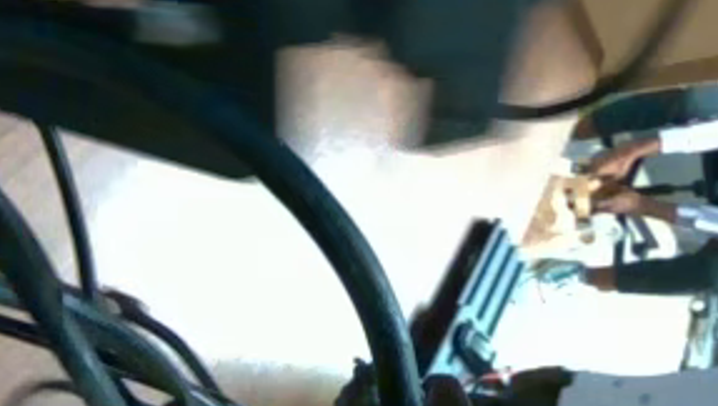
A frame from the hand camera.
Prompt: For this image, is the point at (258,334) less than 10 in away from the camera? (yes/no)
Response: no

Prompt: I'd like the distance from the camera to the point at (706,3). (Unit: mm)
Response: 840 mm

